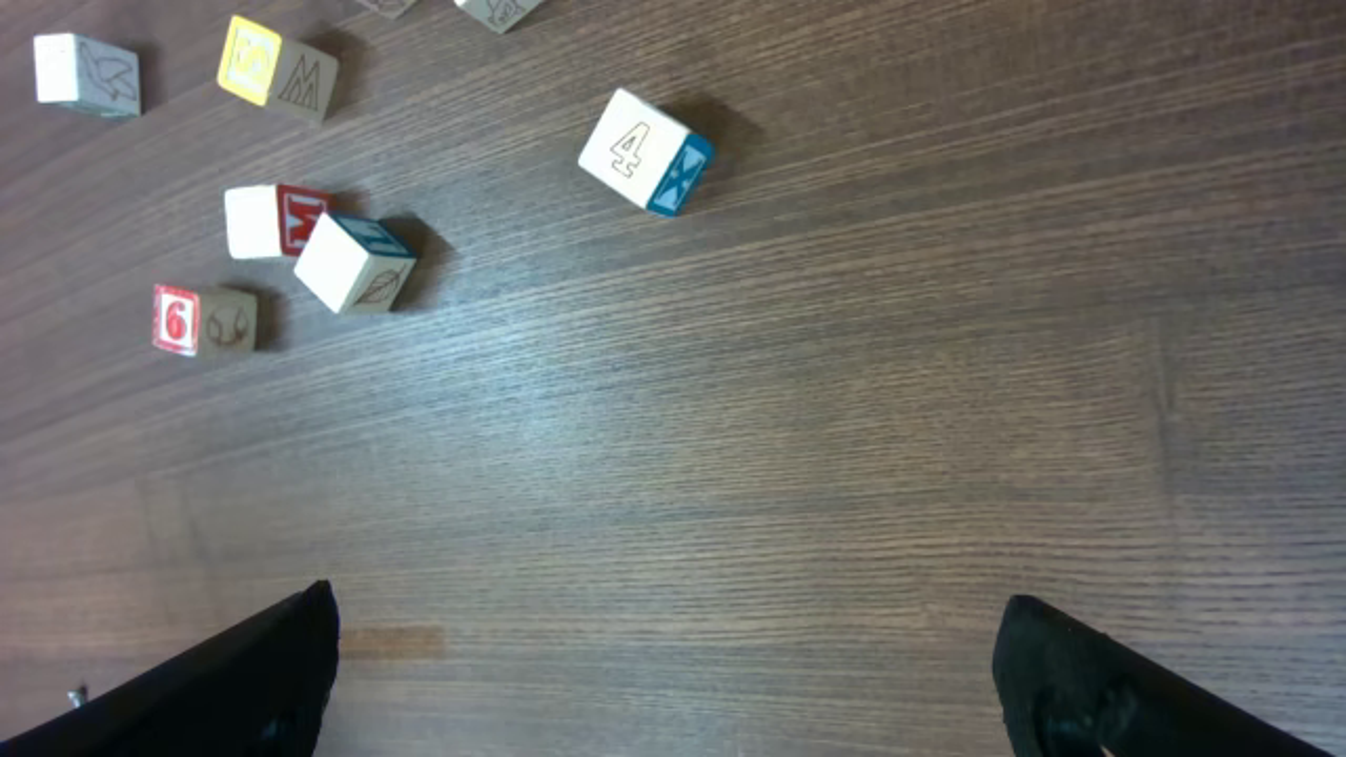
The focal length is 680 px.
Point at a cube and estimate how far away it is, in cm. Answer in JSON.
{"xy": [646, 156], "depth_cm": 22.8}
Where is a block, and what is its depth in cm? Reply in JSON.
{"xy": [358, 261], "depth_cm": 27.2}
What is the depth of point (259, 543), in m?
0.347
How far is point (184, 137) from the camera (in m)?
0.339
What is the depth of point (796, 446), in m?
0.250
